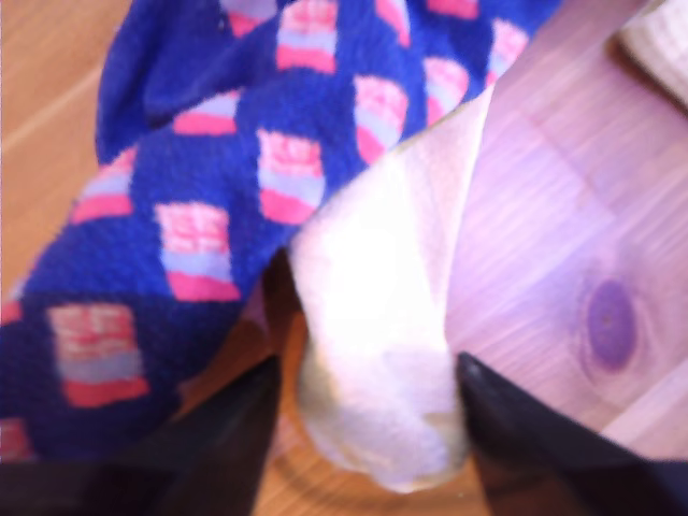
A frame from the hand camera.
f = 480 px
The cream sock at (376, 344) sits 10 centimeters from the camera.
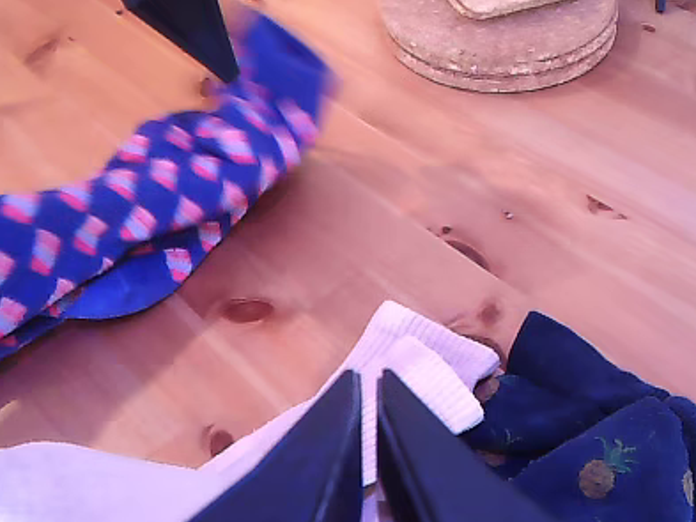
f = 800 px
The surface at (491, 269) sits 46 centimeters from the camera.
